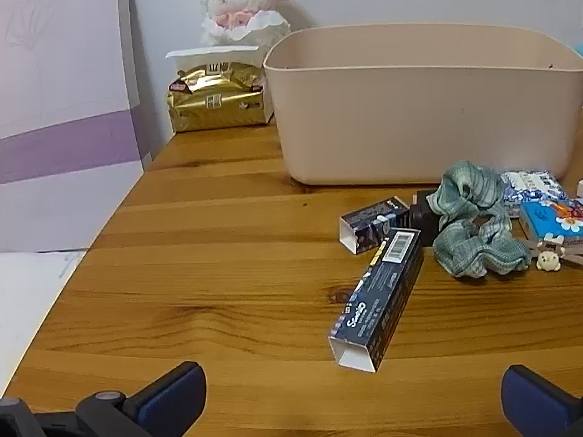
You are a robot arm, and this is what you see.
If the image were rotated by four quarter turns, would the blue-white packet at (533, 186) sit on the left or right?
=> right
Assuming x increases rightward, does the green plaid scrunchie have a smaller x-coordinate than the image's centre pixel?
=> no
If you reflected this image in a mirror held along its side edge, would the reflection show the blue cartoon tissue pack to the left or right of the green plaid scrunchie?
=> left
Shifting my gaze from the gold packet at (216, 98) to the blue cartoon tissue pack in this shot, do my eyes move right or left?
=> right
Say the blue-white packet at (533, 186) is blown rightward. Does it drift toward the middle or the edge of the image?
=> the edge
